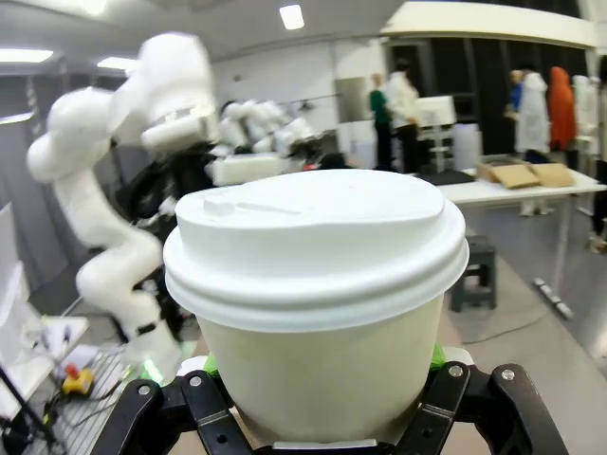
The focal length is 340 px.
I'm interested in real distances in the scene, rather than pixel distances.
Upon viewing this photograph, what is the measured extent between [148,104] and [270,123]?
1.95 metres

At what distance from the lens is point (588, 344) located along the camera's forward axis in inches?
60.76

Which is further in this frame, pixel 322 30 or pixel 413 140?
pixel 322 30

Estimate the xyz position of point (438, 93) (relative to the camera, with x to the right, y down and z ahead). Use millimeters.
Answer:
(2510, -2653, 5743)

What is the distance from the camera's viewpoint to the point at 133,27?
2730 millimetres

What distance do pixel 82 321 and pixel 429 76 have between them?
21.158ft

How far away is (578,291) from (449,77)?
4963mm

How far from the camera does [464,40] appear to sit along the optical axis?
17.477 ft

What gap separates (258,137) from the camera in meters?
2.22

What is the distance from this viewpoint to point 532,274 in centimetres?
247.6

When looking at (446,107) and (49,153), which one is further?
(446,107)

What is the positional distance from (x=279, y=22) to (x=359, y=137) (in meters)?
2.62

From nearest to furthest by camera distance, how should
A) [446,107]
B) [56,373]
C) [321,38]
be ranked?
[56,373] → [446,107] → [321,38]

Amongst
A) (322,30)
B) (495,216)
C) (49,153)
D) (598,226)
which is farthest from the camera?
(322,30)

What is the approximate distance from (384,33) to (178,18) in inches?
155.62

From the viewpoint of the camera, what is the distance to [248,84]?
19.246 ft

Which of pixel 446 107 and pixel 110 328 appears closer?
pixel 110 328

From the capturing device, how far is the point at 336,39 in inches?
217.92

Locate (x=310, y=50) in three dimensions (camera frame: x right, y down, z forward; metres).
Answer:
(0.120, -3.331, 5.625)

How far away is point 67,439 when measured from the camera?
63.9cm

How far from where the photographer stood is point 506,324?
2.01 m

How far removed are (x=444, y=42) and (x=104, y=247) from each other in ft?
21.87

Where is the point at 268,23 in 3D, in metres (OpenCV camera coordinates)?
(-0.468, -2.836, 4.002)
